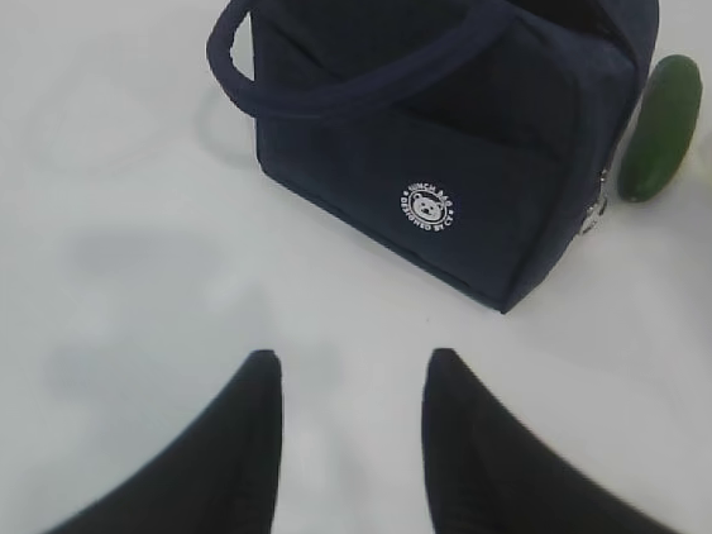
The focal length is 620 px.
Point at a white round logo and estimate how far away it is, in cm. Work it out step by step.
Position in the image: (425, 205)
Edge pixels: (408, 187), (447, 226)
Apparent size = √((447 - 408)² + (226 - 187)²) = 55 px
Physical size ≈ 3.2 cm
Depth = focal length × physical size / apparent size = 620 × 3.2 / 55 = 36.1 cm
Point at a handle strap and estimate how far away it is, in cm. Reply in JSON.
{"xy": [353, 98], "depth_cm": 26.1}
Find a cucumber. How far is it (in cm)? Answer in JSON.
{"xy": [670, 105], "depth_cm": 44.6}
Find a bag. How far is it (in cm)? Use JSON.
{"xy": [443, 95], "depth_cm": 30.5}
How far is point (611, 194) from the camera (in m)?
0.45
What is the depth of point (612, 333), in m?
0.38
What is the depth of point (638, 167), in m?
0.43
